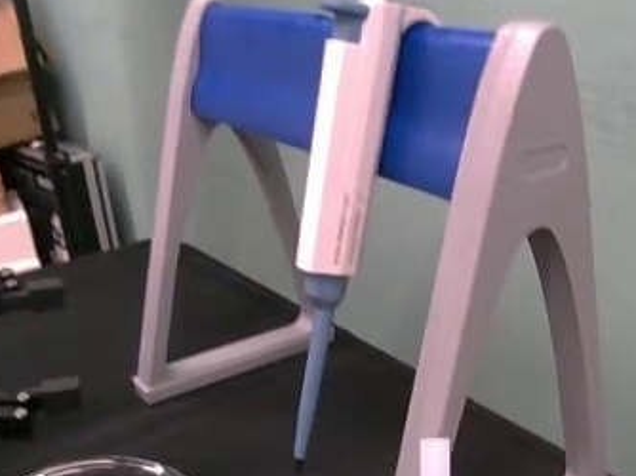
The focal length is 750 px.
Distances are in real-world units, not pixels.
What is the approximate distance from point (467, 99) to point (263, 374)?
333 mm

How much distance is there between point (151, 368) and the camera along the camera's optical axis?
545 mm

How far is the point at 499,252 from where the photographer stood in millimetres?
296

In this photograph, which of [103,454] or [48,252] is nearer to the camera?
[103,454]

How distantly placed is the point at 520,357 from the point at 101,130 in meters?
1.182

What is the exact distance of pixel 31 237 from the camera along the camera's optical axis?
170.8 centimetres

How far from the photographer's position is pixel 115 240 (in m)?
1.752

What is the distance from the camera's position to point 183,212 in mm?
524

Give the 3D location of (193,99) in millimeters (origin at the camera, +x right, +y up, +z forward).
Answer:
(-79, 88, 503)

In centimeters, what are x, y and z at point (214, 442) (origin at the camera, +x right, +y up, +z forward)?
(-6.9, -13.8, 50.0)

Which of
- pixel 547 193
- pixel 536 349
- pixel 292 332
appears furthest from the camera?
pixel 536 349

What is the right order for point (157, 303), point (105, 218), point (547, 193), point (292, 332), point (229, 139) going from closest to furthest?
point (547, 193)
point (157, 303)
point (292, 332)
point (229, 139)
point (105, 218)

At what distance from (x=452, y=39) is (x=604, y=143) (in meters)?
0.438

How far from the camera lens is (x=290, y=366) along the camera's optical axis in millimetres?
590

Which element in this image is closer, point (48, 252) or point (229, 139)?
point (229, 139)

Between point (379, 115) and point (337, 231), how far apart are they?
54 mm

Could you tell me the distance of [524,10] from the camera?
0.737 metres

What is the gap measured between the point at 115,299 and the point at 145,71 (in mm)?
826

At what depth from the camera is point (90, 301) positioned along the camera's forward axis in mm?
725

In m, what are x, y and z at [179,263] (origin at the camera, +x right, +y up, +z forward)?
(-0.143, -0.029, 0.805)

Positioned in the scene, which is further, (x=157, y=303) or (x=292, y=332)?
(x=292, y=332)

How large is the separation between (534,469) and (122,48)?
1.284m

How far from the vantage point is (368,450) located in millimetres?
479
